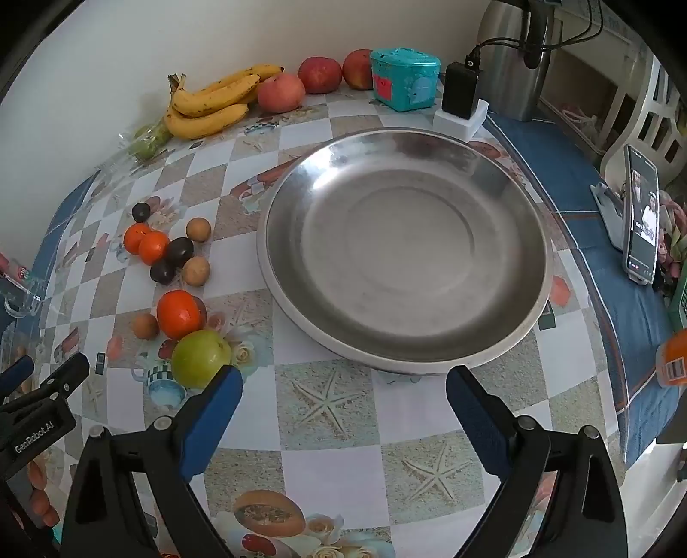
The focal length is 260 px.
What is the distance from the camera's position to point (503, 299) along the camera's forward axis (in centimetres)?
17.5

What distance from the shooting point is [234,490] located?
0.14 m

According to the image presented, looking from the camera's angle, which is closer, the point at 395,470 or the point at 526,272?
the point at 395,470

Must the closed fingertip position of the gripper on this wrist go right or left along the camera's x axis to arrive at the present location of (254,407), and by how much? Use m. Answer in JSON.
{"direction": "left", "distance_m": 0.064}

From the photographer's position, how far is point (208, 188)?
0.27 meters

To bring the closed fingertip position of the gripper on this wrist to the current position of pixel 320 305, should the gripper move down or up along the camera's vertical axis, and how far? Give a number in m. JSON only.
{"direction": "up", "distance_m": 0.029}

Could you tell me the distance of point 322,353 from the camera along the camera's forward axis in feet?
0.59

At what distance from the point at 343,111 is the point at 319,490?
16.74 inches

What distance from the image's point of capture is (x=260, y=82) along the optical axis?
310mm

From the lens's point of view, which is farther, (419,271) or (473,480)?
(419,271)

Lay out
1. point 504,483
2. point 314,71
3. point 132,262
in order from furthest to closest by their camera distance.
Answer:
point 314,71
point 132,262
point 504,483

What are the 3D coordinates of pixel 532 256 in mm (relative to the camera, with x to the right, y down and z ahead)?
(152, -31, 169)

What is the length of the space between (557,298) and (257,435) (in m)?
0.26

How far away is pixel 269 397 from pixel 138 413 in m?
0.14

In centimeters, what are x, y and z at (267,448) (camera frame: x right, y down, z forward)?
(-5.2, 10.6, 15.5)

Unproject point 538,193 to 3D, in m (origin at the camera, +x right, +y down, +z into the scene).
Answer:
(0.223, -0.116, 0.222)

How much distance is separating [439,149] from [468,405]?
24.3 centimetres

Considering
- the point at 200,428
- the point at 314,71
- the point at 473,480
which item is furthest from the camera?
the point at 314,71

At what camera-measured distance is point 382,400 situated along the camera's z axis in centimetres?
16.3

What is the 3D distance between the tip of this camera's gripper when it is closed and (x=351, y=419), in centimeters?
5.5

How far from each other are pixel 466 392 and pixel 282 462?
5.23 inches

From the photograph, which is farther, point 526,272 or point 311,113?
point 311,113

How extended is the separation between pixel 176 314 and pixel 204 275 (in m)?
0.05

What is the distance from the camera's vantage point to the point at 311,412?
16.4 cm

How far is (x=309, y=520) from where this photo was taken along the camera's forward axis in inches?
5.11

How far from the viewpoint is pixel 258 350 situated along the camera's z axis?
0.18 meters

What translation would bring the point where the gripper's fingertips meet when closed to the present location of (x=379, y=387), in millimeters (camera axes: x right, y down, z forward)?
(24, 25, 38)
